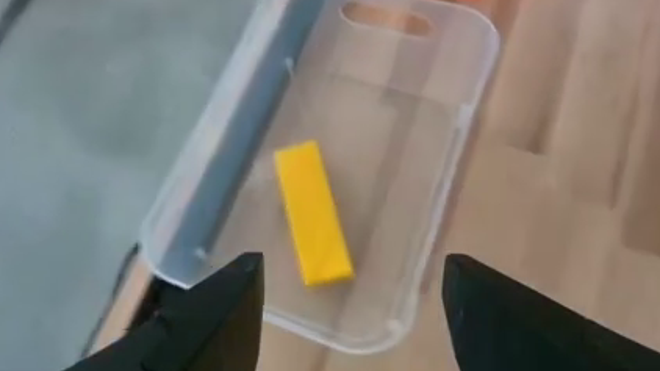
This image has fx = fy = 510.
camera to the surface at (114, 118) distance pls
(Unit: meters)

1.386m

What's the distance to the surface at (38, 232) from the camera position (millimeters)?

1270mm

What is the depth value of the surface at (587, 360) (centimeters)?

6.4cm

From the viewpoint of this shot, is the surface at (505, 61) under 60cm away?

Yes

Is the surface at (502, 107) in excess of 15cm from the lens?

Yes

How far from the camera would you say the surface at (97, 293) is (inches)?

47.1in

